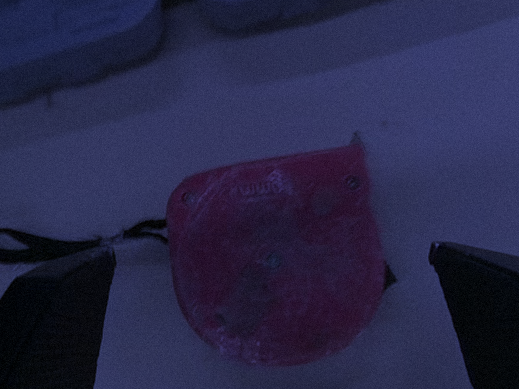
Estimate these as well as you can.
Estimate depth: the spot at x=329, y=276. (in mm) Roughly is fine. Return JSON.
{"estimate_mm": 119}
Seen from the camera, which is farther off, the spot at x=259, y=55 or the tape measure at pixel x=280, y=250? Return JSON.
{"estimate": "spot at x=259, y=55"}
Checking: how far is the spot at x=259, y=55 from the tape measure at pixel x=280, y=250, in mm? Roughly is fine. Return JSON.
{"estimate_mm": 65}
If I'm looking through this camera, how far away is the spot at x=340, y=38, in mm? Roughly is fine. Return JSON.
{"estimate_mm": 150}
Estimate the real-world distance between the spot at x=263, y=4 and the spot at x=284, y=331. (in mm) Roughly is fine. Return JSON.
{"estimate_mm": 94}
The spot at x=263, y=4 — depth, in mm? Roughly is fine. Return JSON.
{"estimate_mm": 142}
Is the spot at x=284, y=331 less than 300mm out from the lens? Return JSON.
{"estimate": true}
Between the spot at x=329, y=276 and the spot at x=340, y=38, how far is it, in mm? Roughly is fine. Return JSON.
{"estimate_mm": 76}
